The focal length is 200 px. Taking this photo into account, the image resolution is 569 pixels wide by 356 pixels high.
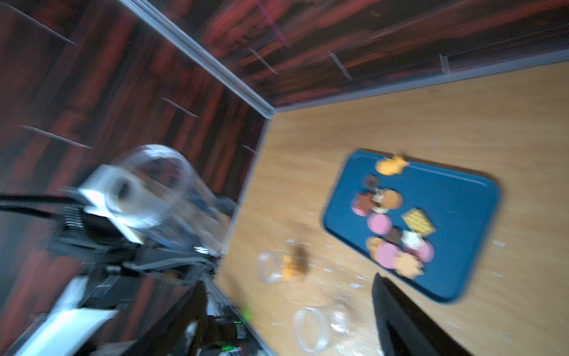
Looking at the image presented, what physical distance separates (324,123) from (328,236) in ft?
1.139

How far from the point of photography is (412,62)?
477mm

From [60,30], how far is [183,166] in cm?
70.0

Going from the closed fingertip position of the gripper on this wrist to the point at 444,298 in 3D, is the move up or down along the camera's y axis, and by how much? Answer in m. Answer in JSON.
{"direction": "down", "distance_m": 0.143}

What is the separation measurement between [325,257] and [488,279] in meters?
0.300

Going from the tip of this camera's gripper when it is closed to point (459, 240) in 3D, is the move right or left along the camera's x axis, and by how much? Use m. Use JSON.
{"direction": "right", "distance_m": 0.301}

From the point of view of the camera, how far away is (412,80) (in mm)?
512

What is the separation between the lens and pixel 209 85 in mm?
780

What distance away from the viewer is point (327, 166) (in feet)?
1.973

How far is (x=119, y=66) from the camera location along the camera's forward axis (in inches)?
23.60

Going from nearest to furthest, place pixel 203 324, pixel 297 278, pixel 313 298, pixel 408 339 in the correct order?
pixel 408 339, pixel 203 324, pixel 313 298, pixel 297 278

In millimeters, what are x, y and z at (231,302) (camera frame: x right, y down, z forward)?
(-199, 409, 692)

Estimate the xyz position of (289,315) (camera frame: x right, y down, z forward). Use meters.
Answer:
(0.002, 0.344, 0.527)

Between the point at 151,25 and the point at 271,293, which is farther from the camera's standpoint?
the point at 151,25

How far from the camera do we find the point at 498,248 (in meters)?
0.317

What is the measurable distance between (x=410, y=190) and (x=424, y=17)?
318 mm

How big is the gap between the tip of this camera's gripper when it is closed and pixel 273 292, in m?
0.562

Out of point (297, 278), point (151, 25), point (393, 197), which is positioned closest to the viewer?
point (393, 197)

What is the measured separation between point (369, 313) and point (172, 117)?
2.606ft

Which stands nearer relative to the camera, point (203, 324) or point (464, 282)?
point (203, 324)

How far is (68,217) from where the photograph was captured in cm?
22.8

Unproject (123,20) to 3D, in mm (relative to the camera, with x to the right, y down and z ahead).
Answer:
(-494, -434, 595)

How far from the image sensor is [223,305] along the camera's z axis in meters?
0.707

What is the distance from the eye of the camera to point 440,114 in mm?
438

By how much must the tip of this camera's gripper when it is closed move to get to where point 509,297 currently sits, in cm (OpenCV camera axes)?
(32.8, 11.7, 19.9)

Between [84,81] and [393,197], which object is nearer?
[393,197]

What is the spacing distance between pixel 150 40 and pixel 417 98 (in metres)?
0.811
